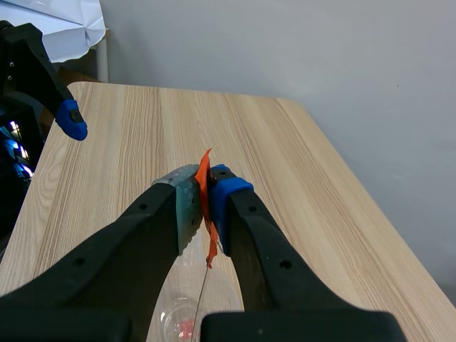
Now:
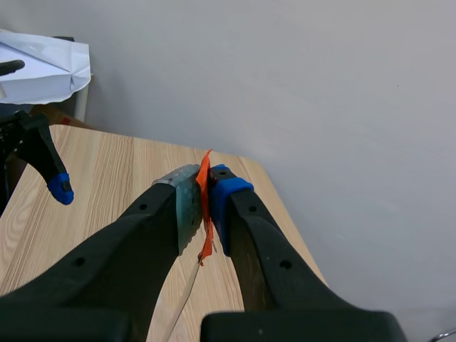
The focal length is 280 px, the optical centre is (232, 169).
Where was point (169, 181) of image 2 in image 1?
on the gripper
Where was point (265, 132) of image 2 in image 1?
[303, 65]
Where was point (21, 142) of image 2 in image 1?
[11, 64]
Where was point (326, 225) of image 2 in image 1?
[380, 166]
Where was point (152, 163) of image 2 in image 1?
[182, 112]
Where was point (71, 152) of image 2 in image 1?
[96, 108]
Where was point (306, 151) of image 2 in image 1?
[353, 81]
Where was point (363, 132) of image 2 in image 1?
[426, 46]
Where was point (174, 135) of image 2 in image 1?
[202, 84]
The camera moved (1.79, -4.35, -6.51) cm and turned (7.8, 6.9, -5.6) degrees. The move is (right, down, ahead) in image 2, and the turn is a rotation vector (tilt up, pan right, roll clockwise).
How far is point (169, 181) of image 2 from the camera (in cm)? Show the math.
In image 1: it moves with the camera, so can't triangulate
Depth by eye ≈ 10.5 cm
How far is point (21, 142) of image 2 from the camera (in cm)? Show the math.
In image 1: (11, 64)
Lens distortion: too large to triangulate
Depth by eye ≈ 25.9 cm
